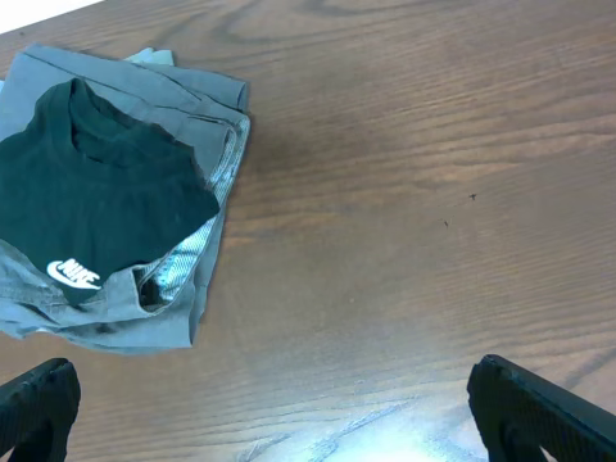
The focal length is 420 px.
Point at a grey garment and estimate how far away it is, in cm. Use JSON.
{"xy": [182, 98], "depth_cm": 41.2}
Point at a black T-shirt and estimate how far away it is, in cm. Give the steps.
Location: (90, 194)
Edges: (36, 264), (152, 124)
Size in pixels = sqrt((152 - 36)^2 + (264 - 124)^2) = 182 px
Physical size: about 15.2 cm
Depth = focal length * physical size / size in pixels = 420 * 15.2 / 182 = 35.1 cm
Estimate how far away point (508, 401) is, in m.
0.08
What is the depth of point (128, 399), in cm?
40.0
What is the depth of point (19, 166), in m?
0.36
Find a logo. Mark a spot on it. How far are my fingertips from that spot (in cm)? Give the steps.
Where the fingertips would meet: pixel (271, 379), depth: about 9.5 cm
Logo: pixel (64, 271), depth: about 32.8 cm
Ahead = object depth - fingertip depth = 32.8 - 9.5 = 23.3 cm
Right of the fingertips: about -16.6 cm
Down from the fingertips: about -0.2 cm
Total distance = sqrt(ahead^2 + right^2 + down^2) = sqrt(23.3^2 + (-16.6)^2 + (-0.2)^2) = 28.6 cm
